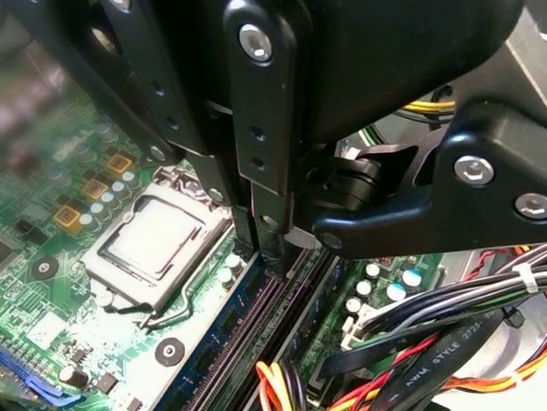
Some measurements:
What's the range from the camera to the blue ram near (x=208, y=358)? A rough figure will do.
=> Around 16 centimeters.
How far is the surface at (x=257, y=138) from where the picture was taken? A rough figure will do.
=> 9 centimeters from the camera.
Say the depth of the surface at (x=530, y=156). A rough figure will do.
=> Estimated at 6 centimeters.
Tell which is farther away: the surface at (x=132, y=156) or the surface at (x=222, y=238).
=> I'd go with the surface at (x=132, y=156).
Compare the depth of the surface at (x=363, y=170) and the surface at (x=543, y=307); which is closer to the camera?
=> The closer one is the surface at (x=363, y=170).
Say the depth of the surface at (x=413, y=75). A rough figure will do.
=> Somewhere near 6 centimeters.
